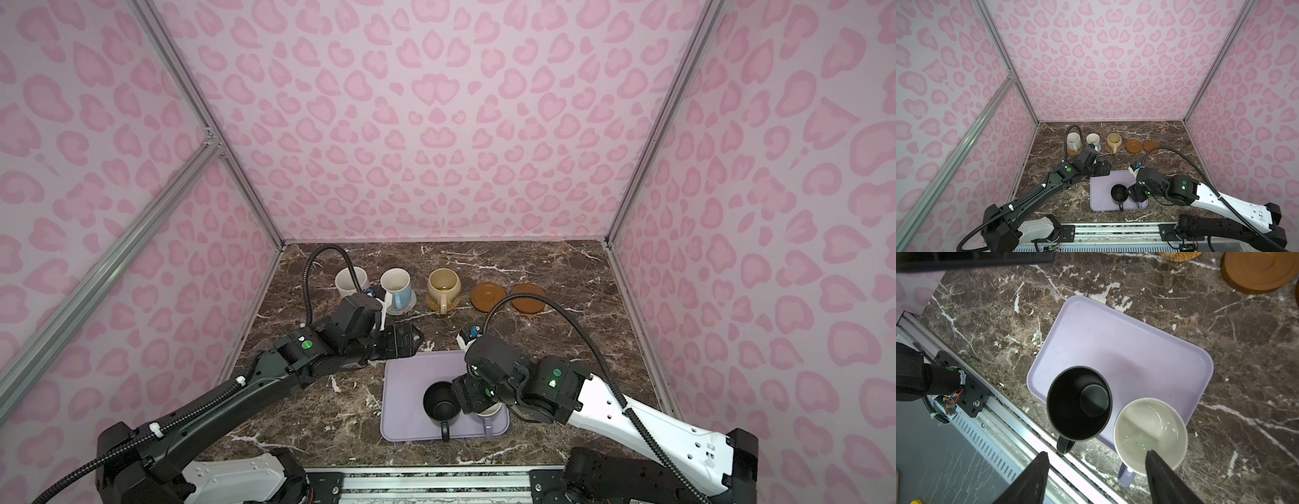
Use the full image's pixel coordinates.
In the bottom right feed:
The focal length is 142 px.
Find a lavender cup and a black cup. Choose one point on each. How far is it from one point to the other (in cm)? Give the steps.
Lavender cup: at (1150, 433), depth ≈ 24.8 cm
Black cup: at (1079, 402), depth ≈ 27.4 cm
Difference in the image plane ≈ 13.6 cm
Depth difference = 27.4 - 24.8 = 2.6 cm
Straight-line distance = √(difference in the image plane² + depth difference²) = √(13.6² + 2.6²) = 13.8 cm
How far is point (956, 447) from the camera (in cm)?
33.5
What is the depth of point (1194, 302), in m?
0.264
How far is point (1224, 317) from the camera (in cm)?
25.0
